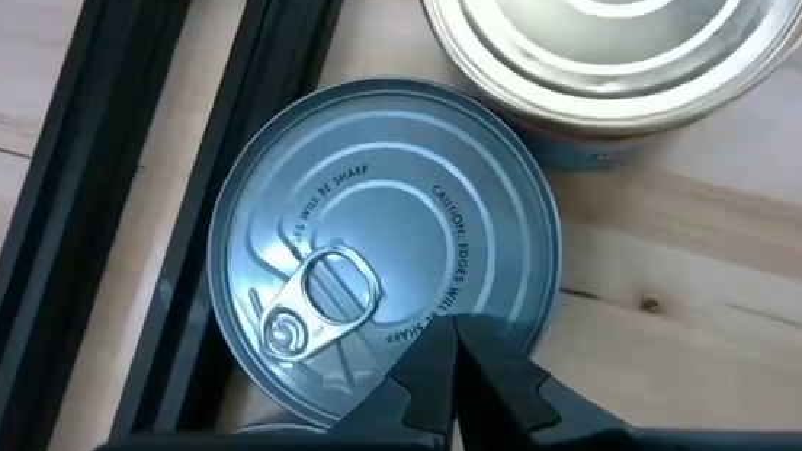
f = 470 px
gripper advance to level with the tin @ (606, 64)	0.01 meters
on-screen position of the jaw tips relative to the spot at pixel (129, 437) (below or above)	above
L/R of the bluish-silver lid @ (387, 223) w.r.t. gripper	left
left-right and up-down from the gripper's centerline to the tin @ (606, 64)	right: 0.03 meters and up: 0.06 meters
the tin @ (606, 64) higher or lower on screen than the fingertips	higher
